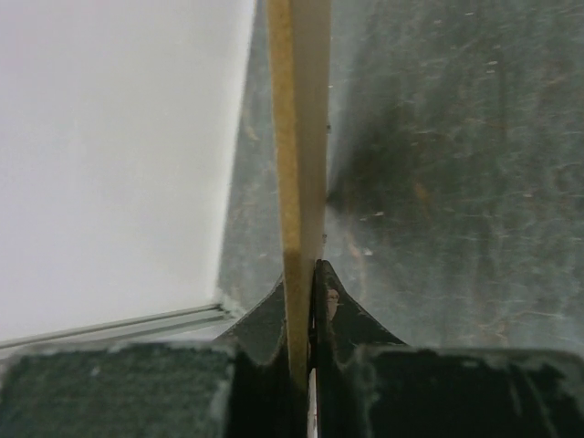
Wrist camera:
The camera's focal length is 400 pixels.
Prompt: Guess how far the spot at pixel (x=464, y=188) is from the lens.
Response: 36.0 centimetres

Prompt: Figure out whether the spot at pixel (x=571, y=278) or the spot at pixel (x=418, y=245) is nearer the camera.
Response: the spot at pixel (x=571, y=278)

Prompt: How far would I have to move to get from the spot at pixel (x=571, y=278) to the spot at pixel (x=45, y=85) in a straight line?
Response: 62.1 centimetres

Prompt: Can you tell me whether the spot at pixel (x=45, y=85) or the spot at pixel (x=514, y=46) is closer to the camera?
Response: the spot at pixel (x=514, y=46)

